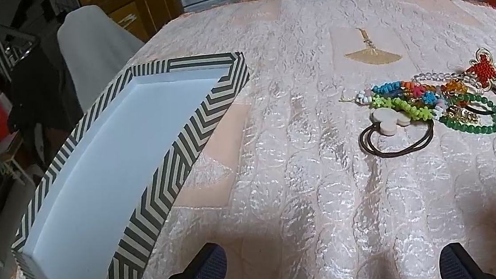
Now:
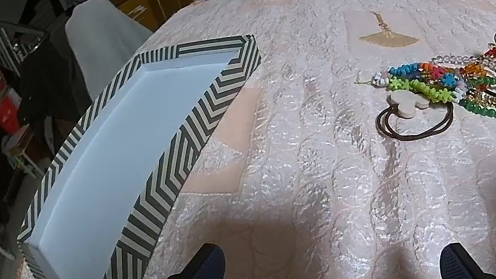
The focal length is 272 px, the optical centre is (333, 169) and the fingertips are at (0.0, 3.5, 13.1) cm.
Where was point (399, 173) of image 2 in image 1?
[380, 189]
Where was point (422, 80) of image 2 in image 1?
[404, 98]
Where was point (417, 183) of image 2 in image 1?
[397, 198]
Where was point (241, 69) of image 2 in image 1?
[231, 87]
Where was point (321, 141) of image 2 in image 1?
[306, 157]
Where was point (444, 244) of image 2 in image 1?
[423, 255]
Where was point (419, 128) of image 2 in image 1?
[399, 145]
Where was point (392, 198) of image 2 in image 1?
[373, 212]
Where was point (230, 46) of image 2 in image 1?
[219, 62]
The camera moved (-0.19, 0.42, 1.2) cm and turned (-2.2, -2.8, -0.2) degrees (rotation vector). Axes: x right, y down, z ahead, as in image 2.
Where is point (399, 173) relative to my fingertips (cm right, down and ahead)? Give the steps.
In image 1: (380, 189)
Lens distortion: small
Without the rotation = (380, 189) rotated by (2.2, 2.8, 0.2) degrees = (394, 179)
Shift in y = 179 − 173 = 6 px, too small to triangulate
Depth by eye ≈ 19.1 cm
Right of the camera = (x − centre x) × depth / focal length = (399 − 333) × 19.1 / 272 = 4.6 cm
Down from the camera = (y − centre y) × depth / focal length = (173 − 169) × 19.1 / 272 = 0.3 cm
From the fingertips = (right, down, depth) − fingertips = (4.6, 0.3, 19.1) − (0.0, 3.5, 13.1) = (4.6, -3.2, 6.0) cm
Between the fingers? no
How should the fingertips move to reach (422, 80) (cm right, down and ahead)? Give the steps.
In image 1: (404, 98)
Lens distortion: small
Without the rotation = (404, 98) rotated by (2.2, 2.8, 0.2) degrees = (420, 86)
Shift in y = 86 − 80 = 6 px, too small to triangulate
Depth by eye ≈ 23.1 cm
Right of the camera ≈ 8.2 cm
Down from the camera ≈ -8.1 cm
From the fingertips = (right, down, depth) − fingertips = (8.2, -8.1, 23.1) − (0.0, 3.5, 13.1) = (8.2, -11.6, 10.0) cm
Between the fingers? no
